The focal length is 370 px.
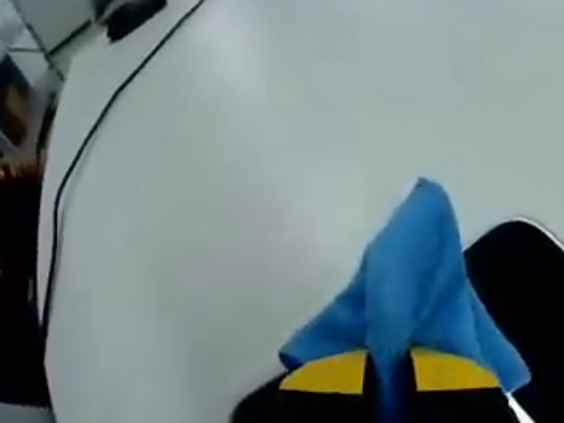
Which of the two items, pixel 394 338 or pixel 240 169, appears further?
pixel 240 169

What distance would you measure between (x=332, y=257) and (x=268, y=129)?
98 millimetres

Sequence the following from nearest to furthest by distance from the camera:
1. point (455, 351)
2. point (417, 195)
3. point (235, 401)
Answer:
point (455, 351)
point (417, 195)
point (235, 401)

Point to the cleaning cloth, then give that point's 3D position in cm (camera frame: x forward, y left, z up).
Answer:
(401, 276), at (10.9, -3.7, -2.1)

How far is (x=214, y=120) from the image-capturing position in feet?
0.812

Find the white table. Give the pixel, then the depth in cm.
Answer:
(367, 59), 23.1 cm

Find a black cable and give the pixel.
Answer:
(118, 91)

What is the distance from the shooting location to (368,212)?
6.62 inches

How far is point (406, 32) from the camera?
236 millimetres

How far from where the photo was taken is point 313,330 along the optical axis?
12.4cm

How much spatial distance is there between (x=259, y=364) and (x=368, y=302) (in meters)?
0.066

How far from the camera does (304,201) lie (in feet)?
0.605

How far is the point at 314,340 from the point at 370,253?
3.6 cm

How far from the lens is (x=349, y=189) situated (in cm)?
17.9

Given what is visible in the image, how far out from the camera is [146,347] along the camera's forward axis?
0.567 ft

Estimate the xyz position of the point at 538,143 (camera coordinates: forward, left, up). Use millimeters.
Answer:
(153, -130, 35)

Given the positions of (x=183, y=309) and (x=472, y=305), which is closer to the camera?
(x=472, y=305)

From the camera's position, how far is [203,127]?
247mm

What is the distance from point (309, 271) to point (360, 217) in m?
0.034

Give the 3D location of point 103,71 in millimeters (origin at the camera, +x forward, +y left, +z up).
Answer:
(389, 228, 160)
